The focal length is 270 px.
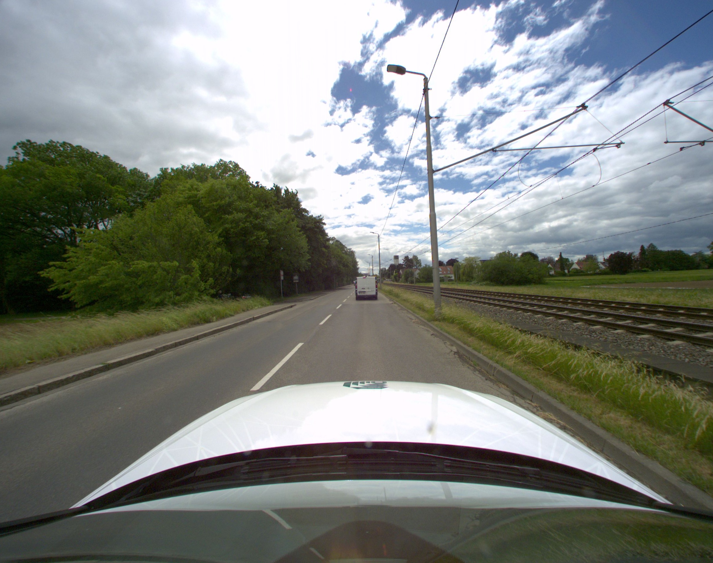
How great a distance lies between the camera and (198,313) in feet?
38.1

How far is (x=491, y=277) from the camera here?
68016mm

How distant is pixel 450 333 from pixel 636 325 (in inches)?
223

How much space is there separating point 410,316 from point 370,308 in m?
3.92

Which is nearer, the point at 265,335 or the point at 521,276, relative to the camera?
the point at 265,335

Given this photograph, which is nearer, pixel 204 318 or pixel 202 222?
pixel 204 318

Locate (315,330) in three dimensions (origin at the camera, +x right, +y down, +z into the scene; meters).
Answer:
(-1.46, 1.59, 8.46)

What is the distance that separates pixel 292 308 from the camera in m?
17.8

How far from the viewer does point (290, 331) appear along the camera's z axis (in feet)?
29.0

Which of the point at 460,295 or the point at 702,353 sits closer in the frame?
the point at 702,353

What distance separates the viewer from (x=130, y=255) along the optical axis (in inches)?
658

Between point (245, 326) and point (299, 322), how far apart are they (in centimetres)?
230

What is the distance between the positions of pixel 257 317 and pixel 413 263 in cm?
6421

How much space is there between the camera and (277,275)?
30.8 meters

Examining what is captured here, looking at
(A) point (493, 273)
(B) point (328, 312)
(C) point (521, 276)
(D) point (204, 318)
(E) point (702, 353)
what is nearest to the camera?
(E) point (702, 353)

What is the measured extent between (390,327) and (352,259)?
57.0 m

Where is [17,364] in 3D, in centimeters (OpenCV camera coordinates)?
(-712, 174, 553)

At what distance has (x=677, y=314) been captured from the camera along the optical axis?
29.1 feet

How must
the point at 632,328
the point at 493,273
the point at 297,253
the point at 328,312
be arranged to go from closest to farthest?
the point at 632,328 < the point at 328,312 < the point at 297,253 < the point at 493,273

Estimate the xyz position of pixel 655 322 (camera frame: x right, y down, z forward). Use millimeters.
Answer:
(8582, 1218, 7781)

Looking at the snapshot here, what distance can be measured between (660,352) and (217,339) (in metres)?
11.1

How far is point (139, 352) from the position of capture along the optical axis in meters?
6.31

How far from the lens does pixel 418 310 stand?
12.2 m
